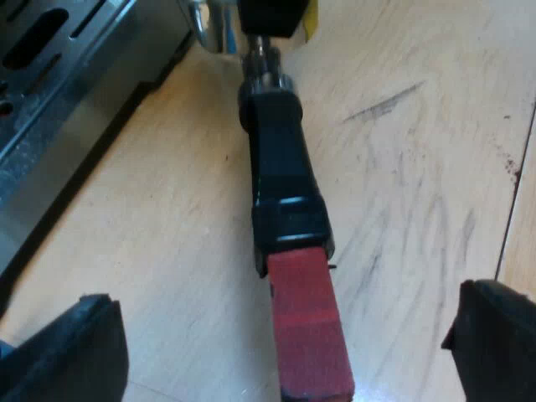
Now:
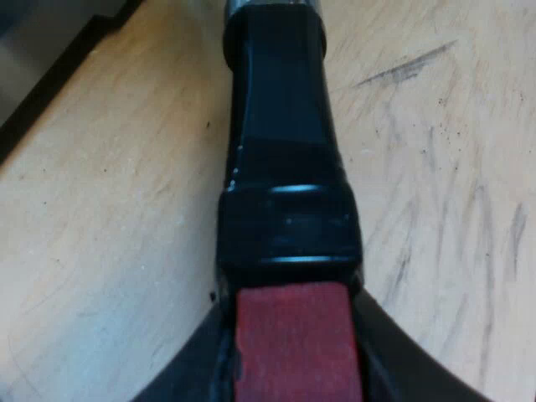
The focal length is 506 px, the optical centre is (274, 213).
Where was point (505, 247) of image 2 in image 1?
[457, 243]
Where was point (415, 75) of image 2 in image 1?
[390, 111]
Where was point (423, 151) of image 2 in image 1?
[394, 171]
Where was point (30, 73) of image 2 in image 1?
[96, 128]
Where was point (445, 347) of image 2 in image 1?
[406, 319]
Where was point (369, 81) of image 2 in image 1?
[353, 118]
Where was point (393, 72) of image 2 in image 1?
[372, 109]
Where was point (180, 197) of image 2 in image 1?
[206, 214]
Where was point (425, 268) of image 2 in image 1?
[393, 261]
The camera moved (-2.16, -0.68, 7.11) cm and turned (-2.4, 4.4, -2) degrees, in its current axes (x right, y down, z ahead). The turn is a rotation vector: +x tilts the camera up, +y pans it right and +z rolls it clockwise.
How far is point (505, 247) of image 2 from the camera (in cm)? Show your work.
Match in image 1: (457, 243)
Lens distortion: small
With the camera's turn undone = (457, 243) rotated by (2.4, -4.4, 2) degrees = (413, 227)
Shift in x = 413 - 505 = -92 px
Pixels from centre = 413 - 274 = 139 px
Depth = (focal length × move right - pixels from centre × move ahead) / shift = (506 × (-2.16) - 139 × 7.11) / (-92) = (-1092.96 - 988.29) / (-92) = -2081.25 / (-92) = 22.6 cm
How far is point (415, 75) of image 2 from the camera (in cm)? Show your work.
Match in image 1: (390, 111)
Lens distortion: small
With the camera's turn undone = (390, 111) rotated by (2.4, -4.4, 2) degrees = (354, 94)
Shift in x = 354 - 415 = -61 px
Pixels from centre = 354 - 274 = 80 px
Depth = (focal length × move right - pixels from centre × move ahead) / shift = (506 × (-2.16) - 80 × 7.11) / (-61) = (-1092.96 - 568.8) / (-61) = -1661.76 / (-61) = 27.2 cm
